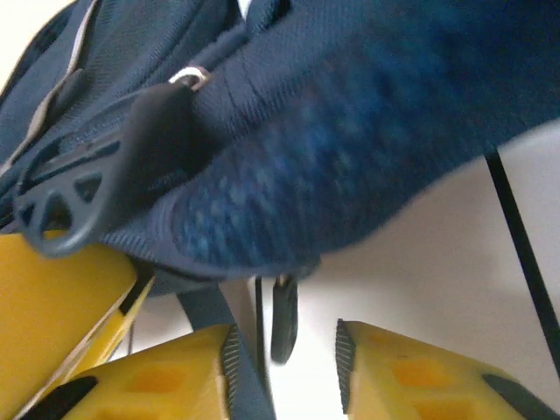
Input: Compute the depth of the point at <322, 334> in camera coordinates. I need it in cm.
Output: Looks like 13.0 cm.
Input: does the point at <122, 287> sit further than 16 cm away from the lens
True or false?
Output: false
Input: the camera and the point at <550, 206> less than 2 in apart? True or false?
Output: false
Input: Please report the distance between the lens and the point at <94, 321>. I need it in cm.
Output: Somewhere near 6.3 cm.
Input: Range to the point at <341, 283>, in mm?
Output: Depth: 131 mm.
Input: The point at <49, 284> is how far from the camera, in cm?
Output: It's about 6.0 cm away.
